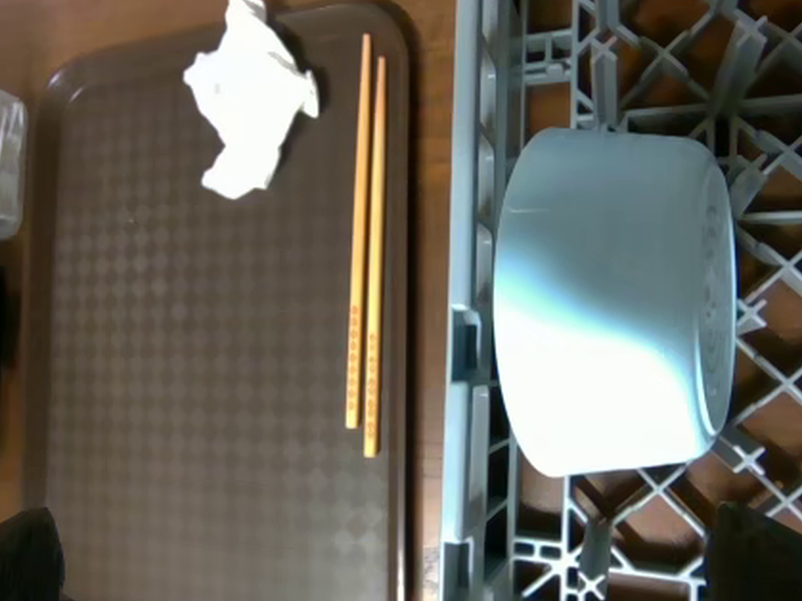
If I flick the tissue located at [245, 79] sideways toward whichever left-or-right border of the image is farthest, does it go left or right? right
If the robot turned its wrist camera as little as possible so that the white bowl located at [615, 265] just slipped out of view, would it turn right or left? left
